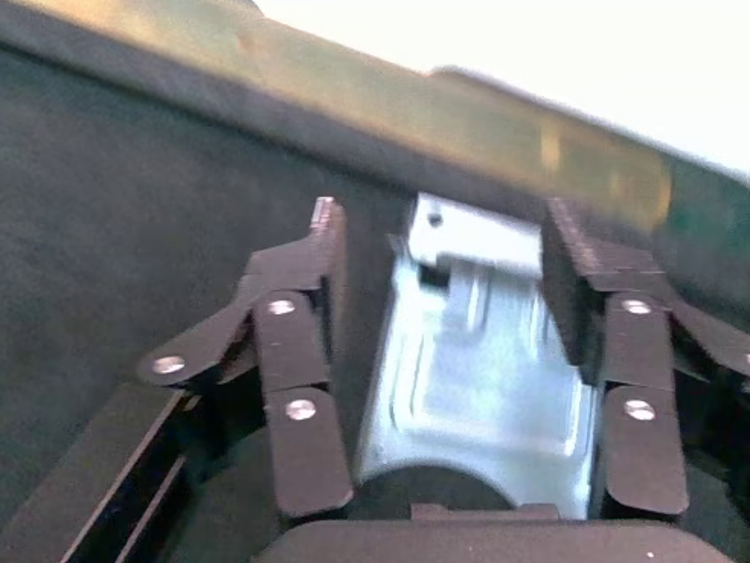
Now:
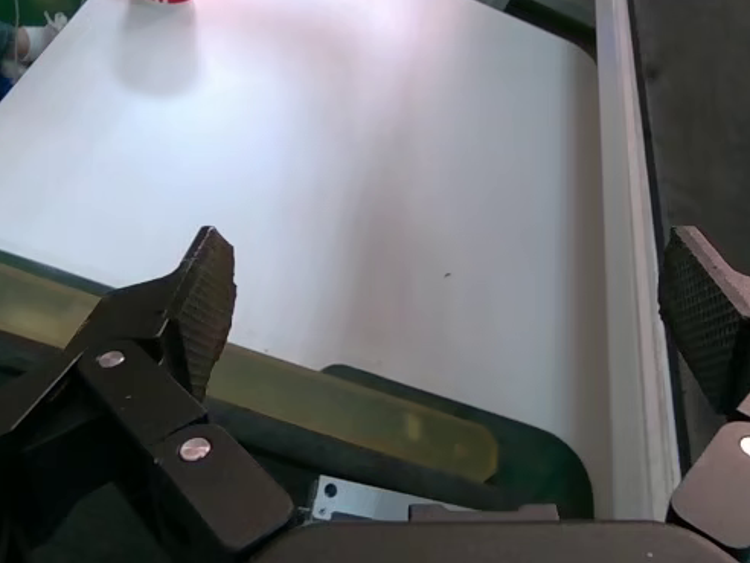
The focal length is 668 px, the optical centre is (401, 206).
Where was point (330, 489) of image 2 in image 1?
[433, 218]
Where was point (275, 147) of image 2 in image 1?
out of view
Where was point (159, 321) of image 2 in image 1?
on the gripper
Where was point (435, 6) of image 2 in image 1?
out of view
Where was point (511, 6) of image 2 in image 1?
out of view
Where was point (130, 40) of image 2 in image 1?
out of view
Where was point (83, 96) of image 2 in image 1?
out of view
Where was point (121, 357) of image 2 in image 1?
on the gripper
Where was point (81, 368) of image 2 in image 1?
on the gripper
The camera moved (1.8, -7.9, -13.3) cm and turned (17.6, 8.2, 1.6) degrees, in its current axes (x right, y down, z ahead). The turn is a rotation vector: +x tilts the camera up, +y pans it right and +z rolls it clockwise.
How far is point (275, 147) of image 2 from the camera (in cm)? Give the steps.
Match in image 1: out of view, so can't triangulate
Estimated depth ≈ 63.8 cm
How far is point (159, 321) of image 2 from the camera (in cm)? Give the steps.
Match in image 1: it moves with the camera, so can't triangulate
Estimated depth ≈ 11.1 cm
